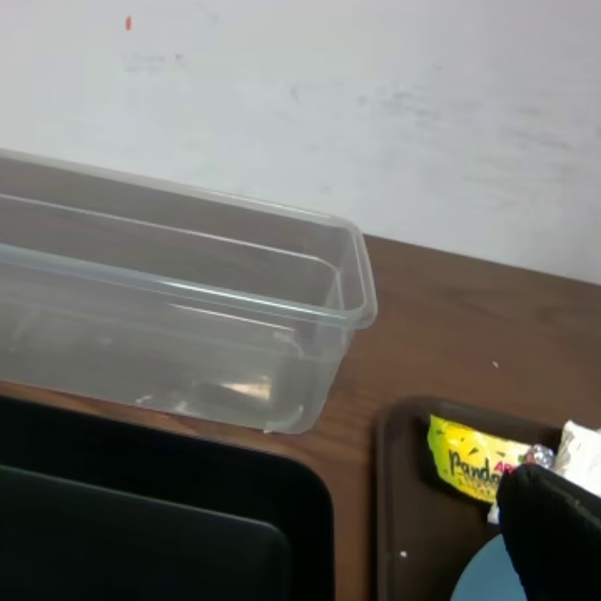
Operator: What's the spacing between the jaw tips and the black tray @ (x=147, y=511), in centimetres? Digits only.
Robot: 19
